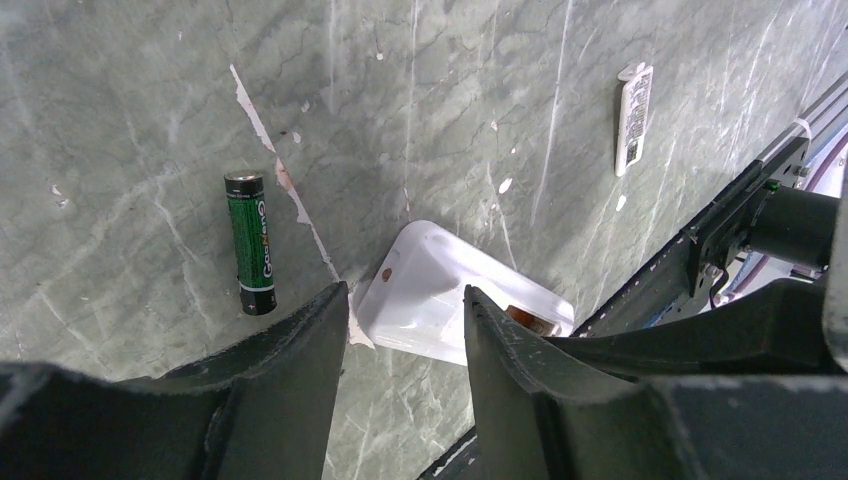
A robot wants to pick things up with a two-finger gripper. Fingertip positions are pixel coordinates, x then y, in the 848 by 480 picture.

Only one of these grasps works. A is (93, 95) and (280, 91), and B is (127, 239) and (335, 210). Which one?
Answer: B

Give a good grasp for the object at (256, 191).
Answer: [[188, 252], [299, 231]]

